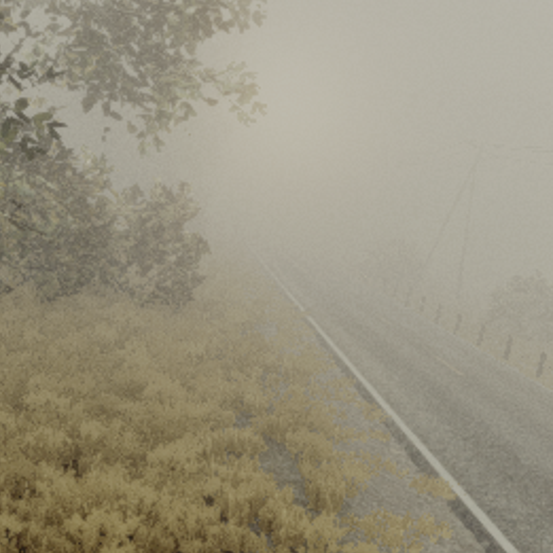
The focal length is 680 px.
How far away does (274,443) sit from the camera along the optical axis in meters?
10.9

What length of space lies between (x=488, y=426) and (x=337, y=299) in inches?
671

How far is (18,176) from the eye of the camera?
1281 cm

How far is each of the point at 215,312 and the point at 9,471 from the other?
13225mm

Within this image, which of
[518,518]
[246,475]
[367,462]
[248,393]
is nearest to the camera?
[246,475]

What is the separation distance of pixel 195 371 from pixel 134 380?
2.08 metres

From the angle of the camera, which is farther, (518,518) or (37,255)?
(37,255)

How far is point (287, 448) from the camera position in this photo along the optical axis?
34.8 ft

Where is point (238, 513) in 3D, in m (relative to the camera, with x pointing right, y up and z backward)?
(-0.40, -2.69, -7.88)

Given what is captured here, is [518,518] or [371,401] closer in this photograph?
[518,518]

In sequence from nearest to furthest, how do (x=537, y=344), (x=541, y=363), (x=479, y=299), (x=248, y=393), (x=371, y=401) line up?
(x=248, y=393)
(x=371, y=401)
(x=541, y=363)
(x=537, y=344)
(x=479, y=299)

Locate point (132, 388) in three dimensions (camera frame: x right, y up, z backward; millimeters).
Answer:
(-2319, -1833, -11447)

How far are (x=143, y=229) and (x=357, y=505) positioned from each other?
11.7 metres

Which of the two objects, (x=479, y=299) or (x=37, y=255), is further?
(x=479, y=299)

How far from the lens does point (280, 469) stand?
32.4 feet

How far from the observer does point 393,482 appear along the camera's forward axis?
34.0 ft

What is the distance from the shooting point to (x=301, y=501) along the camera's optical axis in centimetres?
895

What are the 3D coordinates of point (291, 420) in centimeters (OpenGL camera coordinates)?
(29, -232, -1109)

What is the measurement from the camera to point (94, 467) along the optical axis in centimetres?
831

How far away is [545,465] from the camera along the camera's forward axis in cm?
1215

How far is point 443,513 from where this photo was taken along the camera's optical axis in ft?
31.2

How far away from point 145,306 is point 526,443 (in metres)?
10.3
